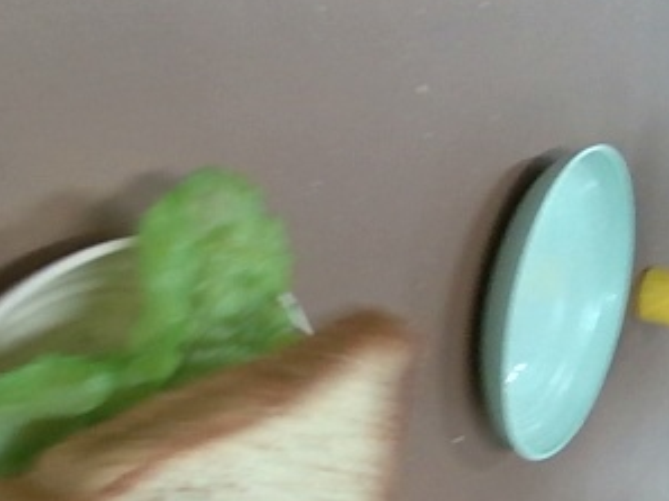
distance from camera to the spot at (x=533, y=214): 502 mm.
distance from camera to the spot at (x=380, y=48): 390 mm.
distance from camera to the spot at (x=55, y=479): 202 mm.
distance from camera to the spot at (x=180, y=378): 241 mm.
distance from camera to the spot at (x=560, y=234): 580 mm.
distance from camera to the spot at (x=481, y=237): 503 mm.
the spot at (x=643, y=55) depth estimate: 683 mm.
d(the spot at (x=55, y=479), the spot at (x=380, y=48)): 252 mm.
